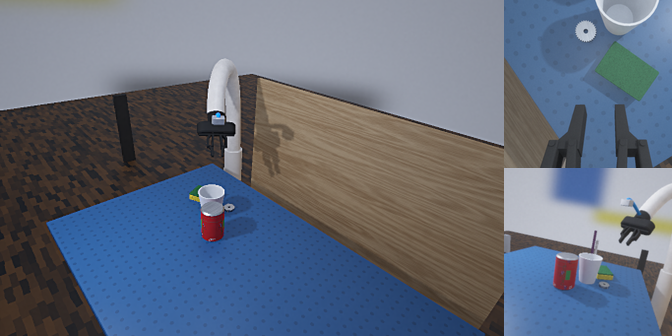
Query: Report the depth value at the cup at x=625, y=13. Answer in inches. Round it. Write numbers in words.
Result: Eleven inches
Query: Quick check: how far is pixel x=612, y=39 from the sponge at x=626, y=71? Answer in inches. Round it. Write numbers in words.
Result: Three inches
Query: Say the depth of the gear at x=584, y=27. Answer in inches. Round it. Write numbers in words.
Result: Eleven inches
Query: Estimate how far from the lens pixel x=518, y=113 is. Answer in inches. Round it. Write numbers in words.
Result: Twenty-eight inches
